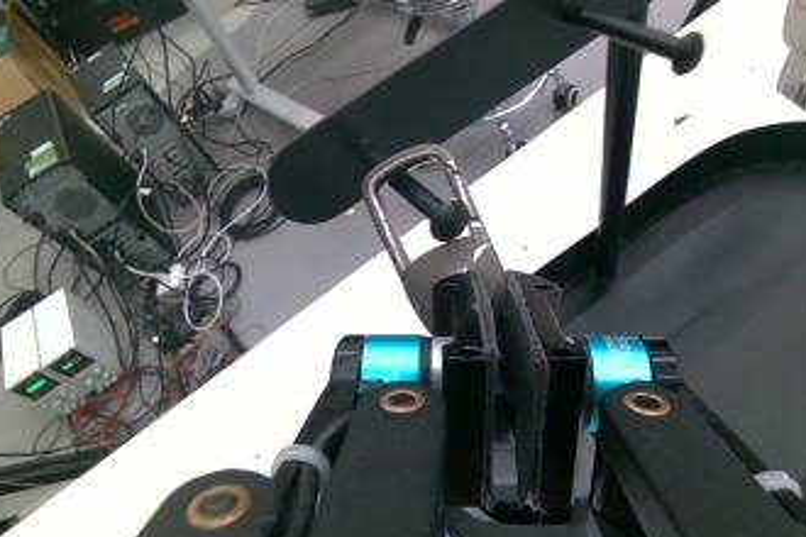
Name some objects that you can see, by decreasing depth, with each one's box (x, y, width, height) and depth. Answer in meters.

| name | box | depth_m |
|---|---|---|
| black computer tower | [71, 44, 149, 161] | 1.274 |
| white power supply | [0, 290, 120, 123] | 1.121 |

